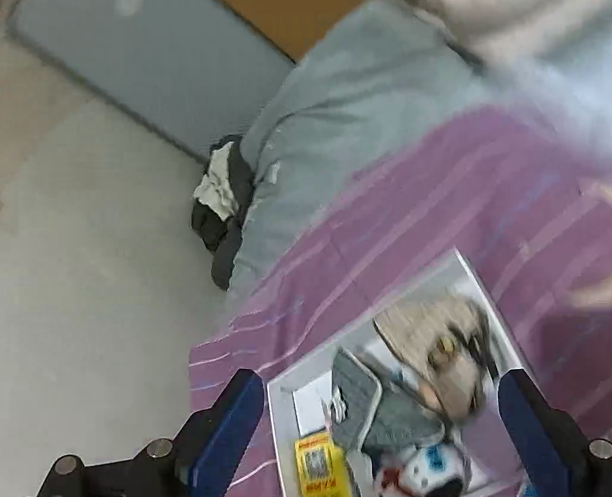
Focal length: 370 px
What is the depth value of point [555, 162]?
A. 91mm
B. 53mm
C. 272mm
D. 157mm
Answer: C
Is point [565, 348] farther from the camera than point [186, 108], or is it the other way around?
A. point [565, 348]
B. point [186, 108]
Answer: B
For this image, determine the depth of point [529, 146].
A. 185mm
B. 308mm
C. 511mm
D. 848mm
Answer: B
How far is point [300, 0] away from point [529, 146]?
A. 3458mm
B. 7164mm
C. 1669mm
D. 806mm
Answer: D
please estimate depth for point [535, 444]
A. 16mm
B. 25mm
C. 66mm
D. 41mm
Answer: C
How far back from the lens is point [157, 286]?
A. 765mm
B. 491mm
Answer: A
From this vantage point, how far off is point [300, 0]?
A. 3140mm
B. 825mm
C. 1609mm
Answer: B
